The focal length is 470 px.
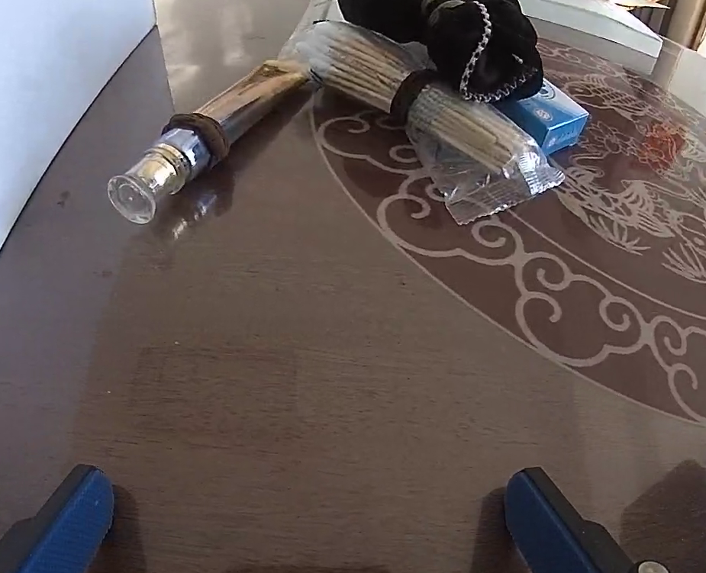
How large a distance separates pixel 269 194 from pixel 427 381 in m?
0.093

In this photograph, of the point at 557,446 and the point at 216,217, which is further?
the point at 216,217

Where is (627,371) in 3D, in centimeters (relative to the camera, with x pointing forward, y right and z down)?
(14.0, 9.5, 2.6)

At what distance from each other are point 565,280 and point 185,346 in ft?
0.440

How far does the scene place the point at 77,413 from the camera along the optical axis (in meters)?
0.115

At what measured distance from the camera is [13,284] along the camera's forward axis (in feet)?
0.465

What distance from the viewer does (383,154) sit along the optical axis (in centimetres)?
19.9

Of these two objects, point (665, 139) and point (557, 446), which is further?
point (665, 139)

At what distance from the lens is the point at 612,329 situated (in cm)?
15.1

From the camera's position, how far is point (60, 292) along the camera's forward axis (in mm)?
141

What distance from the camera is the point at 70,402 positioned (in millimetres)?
117

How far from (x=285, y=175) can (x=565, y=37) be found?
33.8 centimetres

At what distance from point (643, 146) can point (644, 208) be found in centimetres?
7.4

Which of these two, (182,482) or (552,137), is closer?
(182,482)

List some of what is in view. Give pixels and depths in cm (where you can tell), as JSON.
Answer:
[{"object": "blue box", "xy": [546, 112], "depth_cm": 19.6}, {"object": "clear cap", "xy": [140, 193]}, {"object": "round table", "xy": [317, 381], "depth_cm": 12.9}]

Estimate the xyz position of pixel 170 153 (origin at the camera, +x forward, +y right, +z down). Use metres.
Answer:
(0.157, -0.065, -0.050)

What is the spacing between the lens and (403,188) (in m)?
0.185

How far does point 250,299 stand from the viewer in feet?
0.476
